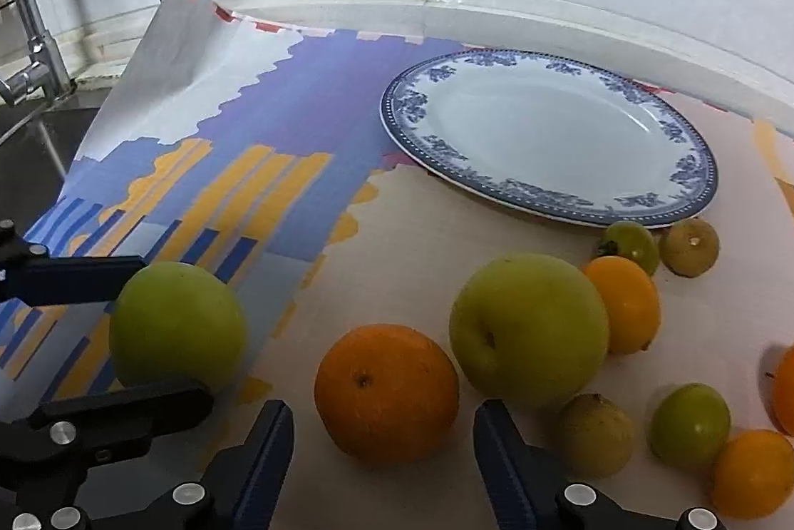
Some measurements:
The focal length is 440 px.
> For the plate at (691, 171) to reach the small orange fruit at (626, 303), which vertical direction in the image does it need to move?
down
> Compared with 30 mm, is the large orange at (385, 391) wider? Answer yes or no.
yes
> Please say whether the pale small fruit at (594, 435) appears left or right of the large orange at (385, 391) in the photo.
right
